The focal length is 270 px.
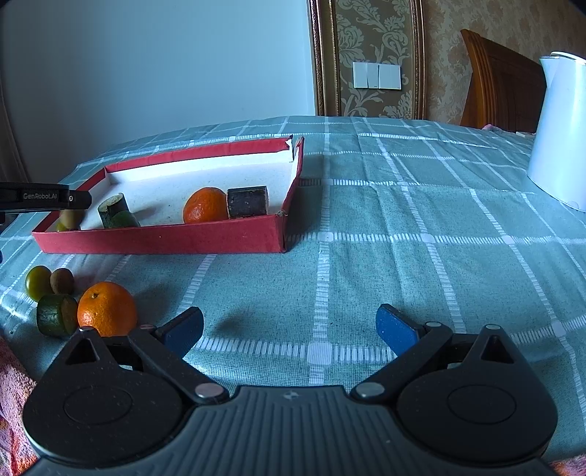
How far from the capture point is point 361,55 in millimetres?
695

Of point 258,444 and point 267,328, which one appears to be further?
point 267,328

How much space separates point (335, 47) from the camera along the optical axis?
67.0cm

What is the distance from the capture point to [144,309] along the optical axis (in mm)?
174

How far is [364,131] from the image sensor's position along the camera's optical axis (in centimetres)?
48.3

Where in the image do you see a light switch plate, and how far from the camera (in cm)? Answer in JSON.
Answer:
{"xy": [376, 75], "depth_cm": 73.8}

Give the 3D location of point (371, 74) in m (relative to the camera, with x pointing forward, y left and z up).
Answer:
(0.734, -0.261, 0.548)

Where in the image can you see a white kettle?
(560, 127)

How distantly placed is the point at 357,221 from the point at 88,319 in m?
0.223

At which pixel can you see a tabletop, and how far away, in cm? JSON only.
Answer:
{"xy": [402, 227], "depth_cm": 22.6}

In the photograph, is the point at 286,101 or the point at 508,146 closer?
the point at 508,146

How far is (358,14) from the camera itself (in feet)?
2.006

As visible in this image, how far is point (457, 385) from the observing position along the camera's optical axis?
51 millimetres

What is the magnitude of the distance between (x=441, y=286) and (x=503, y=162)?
380 mm

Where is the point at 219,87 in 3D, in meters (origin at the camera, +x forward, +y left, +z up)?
(0.769, 0.231, 0.512)

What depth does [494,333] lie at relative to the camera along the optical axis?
0.069 meters

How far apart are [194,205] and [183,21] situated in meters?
0.825

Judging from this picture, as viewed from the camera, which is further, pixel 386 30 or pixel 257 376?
pixel 386 30

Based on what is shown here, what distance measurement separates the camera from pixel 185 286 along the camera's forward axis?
0.190 metres

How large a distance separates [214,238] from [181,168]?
0.704 feet

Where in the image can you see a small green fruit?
(39, 282)

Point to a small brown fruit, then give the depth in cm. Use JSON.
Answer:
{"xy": [62, 281], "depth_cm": 17.9}
